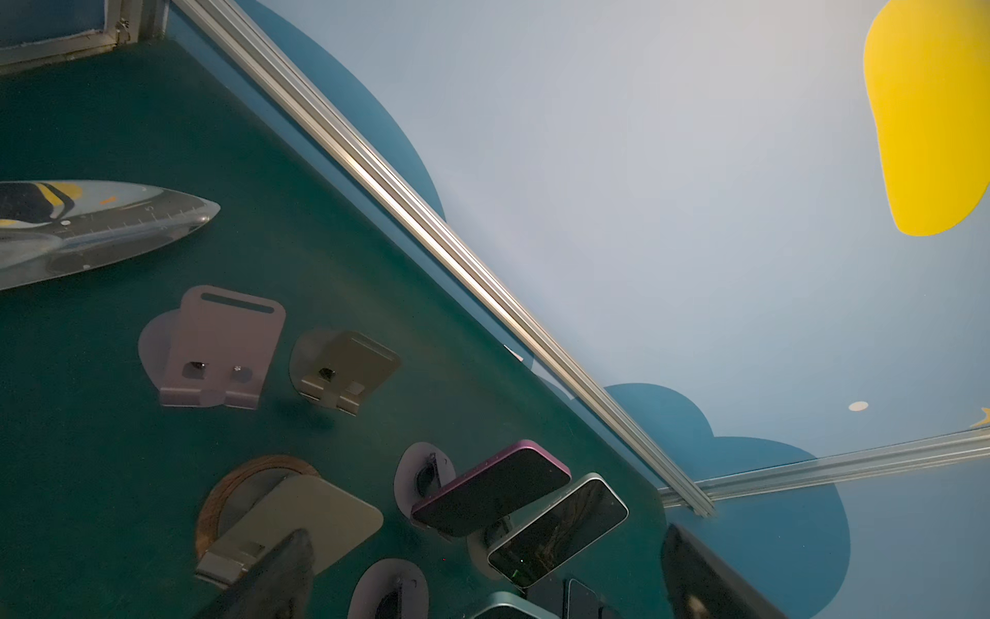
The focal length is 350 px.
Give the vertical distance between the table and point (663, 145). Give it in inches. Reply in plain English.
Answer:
Point (663, 145) is 13.0 inches above the table.
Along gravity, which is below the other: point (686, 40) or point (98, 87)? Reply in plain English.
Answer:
Of point (686, 40) and point (98, 87), point (98, 87) is lower.
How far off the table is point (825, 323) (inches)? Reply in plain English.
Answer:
Measured up from the table, point (825, 323) is at 15.6 inches.
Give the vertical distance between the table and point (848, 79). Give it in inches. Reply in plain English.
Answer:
Measured up from the table, point (848, 79) is at 18.4 inches.
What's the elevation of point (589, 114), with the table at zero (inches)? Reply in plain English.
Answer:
Measured up from the table, point (589, 114) is at 11.3 inches.
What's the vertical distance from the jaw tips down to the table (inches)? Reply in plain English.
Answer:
The tool tip's height over the table is 10.3 inches.
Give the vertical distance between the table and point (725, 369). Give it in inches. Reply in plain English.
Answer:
Point (725, 369) is 10.3 inches above the table.
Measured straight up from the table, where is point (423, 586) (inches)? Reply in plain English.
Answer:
Point (423, 586) is 0.0 inches above the table.
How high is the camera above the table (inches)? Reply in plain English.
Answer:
The camera is 13.3 inches above the table.
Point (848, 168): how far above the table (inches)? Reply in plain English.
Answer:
Point (848, 168) is 17.9 inches above the table.
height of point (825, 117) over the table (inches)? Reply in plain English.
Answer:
Relative to the table, the height of point (825, 117) is 17.6 inches.
